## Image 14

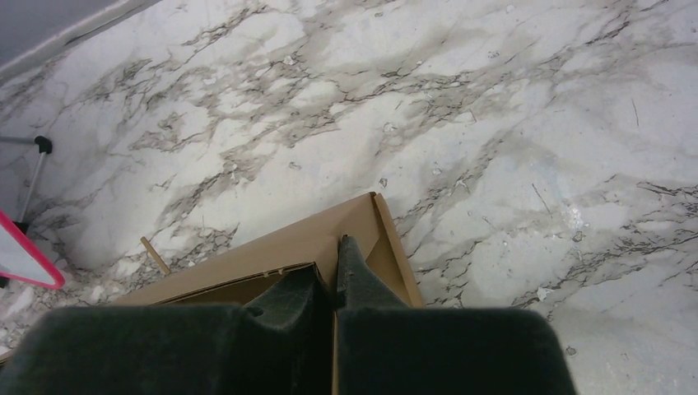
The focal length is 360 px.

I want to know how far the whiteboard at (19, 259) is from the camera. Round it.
30 cm
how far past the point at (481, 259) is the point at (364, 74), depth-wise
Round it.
6 cm
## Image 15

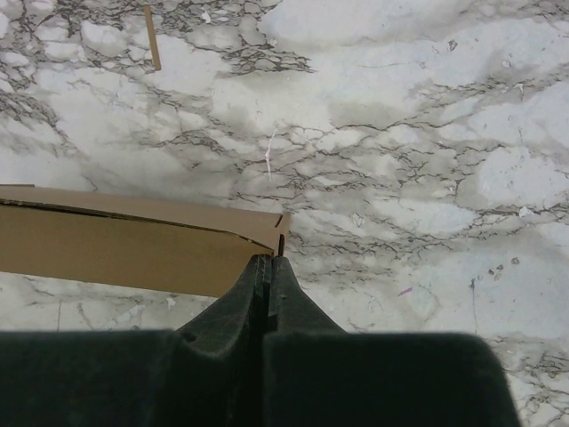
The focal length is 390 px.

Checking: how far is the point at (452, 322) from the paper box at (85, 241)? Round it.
26 cm
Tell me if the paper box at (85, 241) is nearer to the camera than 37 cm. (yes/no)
Yes
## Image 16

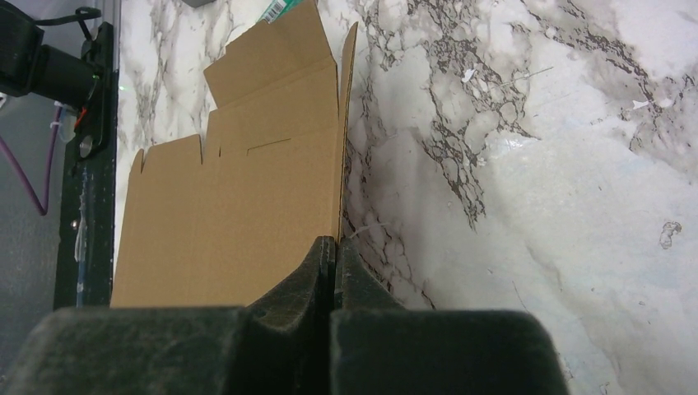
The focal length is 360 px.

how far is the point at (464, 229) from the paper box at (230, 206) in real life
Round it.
17 cm
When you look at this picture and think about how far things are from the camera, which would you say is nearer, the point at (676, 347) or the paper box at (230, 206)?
The point at (676, 347)
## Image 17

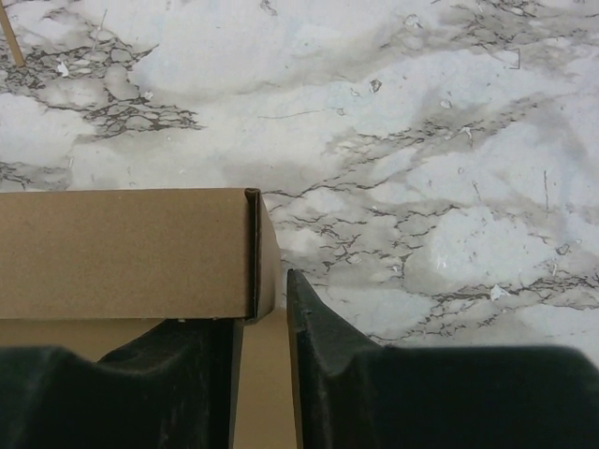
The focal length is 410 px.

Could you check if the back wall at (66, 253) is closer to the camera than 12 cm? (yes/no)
Yes
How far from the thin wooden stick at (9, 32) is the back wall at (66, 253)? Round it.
23 cm
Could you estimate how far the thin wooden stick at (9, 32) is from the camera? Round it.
23 cm
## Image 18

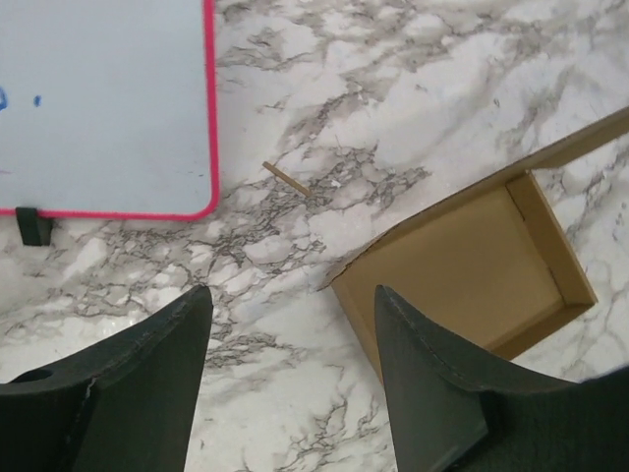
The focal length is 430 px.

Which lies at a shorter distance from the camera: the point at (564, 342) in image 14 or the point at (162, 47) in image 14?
The point at (564, 342) in image 14
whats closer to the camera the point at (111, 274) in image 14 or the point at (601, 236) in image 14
The point at (601, 236) in image 14
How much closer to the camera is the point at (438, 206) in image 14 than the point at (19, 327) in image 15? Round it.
6 cm
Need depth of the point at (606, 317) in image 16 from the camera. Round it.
16 cm
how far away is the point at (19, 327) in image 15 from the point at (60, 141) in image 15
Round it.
16 cm
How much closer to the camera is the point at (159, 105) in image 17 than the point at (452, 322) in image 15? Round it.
6 cm
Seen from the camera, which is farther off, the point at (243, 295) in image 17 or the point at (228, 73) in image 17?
The point at (228, 73) in image 17
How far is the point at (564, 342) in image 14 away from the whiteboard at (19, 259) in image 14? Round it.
43 cm
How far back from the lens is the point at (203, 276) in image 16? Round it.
27 cm
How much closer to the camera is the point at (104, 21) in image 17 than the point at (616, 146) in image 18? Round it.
20 cm
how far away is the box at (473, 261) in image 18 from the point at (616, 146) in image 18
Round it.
21 cm
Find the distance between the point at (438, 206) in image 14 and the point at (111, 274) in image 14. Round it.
31 cm
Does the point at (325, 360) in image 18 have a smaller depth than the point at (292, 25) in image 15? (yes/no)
No
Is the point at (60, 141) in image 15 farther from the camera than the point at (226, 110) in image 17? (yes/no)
Yes
